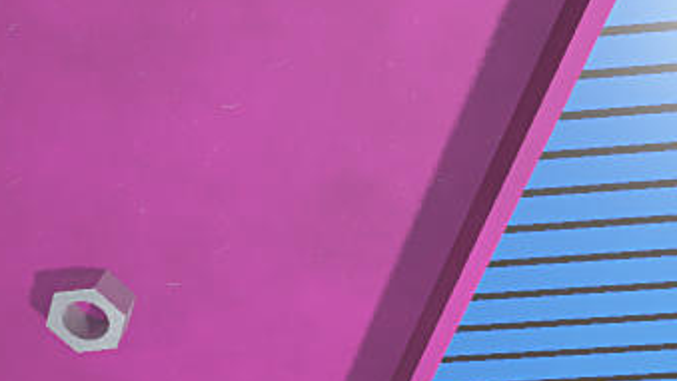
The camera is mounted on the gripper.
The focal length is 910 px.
(1) What is the distance between the camera and point (126, 2)? Use centimetres.
Solution: 29.1 centimetres
(2) What is the distance between the camera and point (21, 194)? Use centimetres.
Solution: 32.5 centimetres
(3) What is the distance between the camera and the tray at (176, 150)? Use centimetres.
Solution: 31.2 centimetres
(4) What is the distance between the camera and the nut at (89, 326)? Use centimetres.
Solution: 34.1 centimetres
